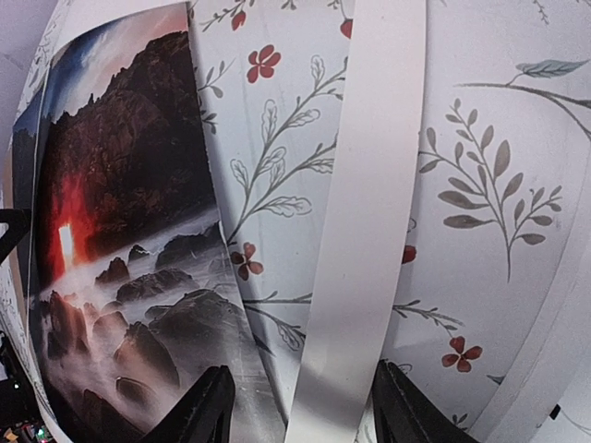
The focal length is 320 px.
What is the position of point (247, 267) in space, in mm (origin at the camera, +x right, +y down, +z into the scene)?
(-19, 18, 117)

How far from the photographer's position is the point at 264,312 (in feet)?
0.373

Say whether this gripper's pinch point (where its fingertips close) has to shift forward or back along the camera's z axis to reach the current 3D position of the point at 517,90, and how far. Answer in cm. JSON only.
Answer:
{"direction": "back", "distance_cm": 1.7}

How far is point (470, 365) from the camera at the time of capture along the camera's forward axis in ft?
0.271

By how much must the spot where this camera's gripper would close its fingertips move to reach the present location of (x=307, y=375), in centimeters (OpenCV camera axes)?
(0.2, 0.4, 1.2)

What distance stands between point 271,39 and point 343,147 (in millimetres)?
58

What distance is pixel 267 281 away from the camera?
11.3cm

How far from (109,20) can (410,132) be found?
0.751ft

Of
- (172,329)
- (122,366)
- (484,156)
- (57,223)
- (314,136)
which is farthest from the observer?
(57,223)

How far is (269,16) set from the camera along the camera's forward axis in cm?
11.5

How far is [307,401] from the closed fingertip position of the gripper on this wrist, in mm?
19

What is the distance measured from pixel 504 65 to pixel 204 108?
0.118m

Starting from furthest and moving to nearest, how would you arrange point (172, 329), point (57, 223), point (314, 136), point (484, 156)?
point (57, 223), point (172, 329), point (314, 136), point (484, 156)

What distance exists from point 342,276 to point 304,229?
2.1cm

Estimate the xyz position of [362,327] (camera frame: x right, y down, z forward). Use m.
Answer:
(0.021, 0.035, 0.097)

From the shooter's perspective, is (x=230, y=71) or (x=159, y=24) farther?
(x=159, y=24)

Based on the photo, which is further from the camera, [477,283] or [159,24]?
[159,24]

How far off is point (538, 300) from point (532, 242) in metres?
0.018

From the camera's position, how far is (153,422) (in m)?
0.142

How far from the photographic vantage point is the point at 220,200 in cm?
12.3

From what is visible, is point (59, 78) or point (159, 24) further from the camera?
point (59, 78)

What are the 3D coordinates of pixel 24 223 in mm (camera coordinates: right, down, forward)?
(-216, 3, 185)

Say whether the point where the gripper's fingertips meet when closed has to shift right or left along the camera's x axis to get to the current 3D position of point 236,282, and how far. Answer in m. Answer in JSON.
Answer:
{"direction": "left", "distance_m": 0.025}

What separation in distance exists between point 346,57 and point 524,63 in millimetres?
62

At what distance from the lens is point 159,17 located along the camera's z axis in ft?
0.479

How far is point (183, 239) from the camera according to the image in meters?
0.128

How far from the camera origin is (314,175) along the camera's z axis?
0.348ft
